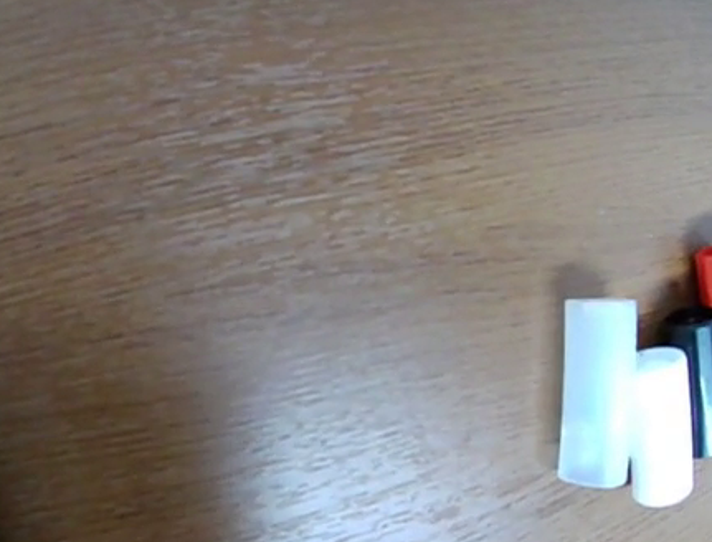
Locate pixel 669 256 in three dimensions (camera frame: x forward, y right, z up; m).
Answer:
(0.148, 0.074, 0.004)

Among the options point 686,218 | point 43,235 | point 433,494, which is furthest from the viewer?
point 686,218

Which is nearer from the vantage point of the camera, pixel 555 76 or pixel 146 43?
pixel 146 43

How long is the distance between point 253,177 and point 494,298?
0.050 metres

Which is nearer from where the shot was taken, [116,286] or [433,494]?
[116,286]

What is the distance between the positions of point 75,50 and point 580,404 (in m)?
0.112

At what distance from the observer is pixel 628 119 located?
14.3 cm

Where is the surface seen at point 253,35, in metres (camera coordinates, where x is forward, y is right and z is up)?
(0.112, -0.016, 0.040)

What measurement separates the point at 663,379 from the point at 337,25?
3.67 inches

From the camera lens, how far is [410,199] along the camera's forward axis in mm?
123

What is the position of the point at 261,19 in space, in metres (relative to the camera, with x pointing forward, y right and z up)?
(0.113, -0.015, 0.043)

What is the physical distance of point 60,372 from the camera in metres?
0.101

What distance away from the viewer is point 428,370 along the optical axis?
124 mm

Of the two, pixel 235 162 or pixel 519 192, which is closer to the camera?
pixel 235 162

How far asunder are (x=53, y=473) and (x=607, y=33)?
0.143 meters

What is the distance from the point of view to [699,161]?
15.3 centimetres

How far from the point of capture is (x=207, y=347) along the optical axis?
11.0cm

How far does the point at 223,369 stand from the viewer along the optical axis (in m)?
0.111

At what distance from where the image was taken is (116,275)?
0.342ft

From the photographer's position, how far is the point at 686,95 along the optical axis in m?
0.152

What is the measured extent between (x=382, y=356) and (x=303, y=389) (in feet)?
0.050

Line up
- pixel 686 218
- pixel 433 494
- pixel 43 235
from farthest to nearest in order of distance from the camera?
1. pixel 686 218
2. pixel 433 494
3. pixel 43 235

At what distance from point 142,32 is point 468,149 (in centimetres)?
6.1
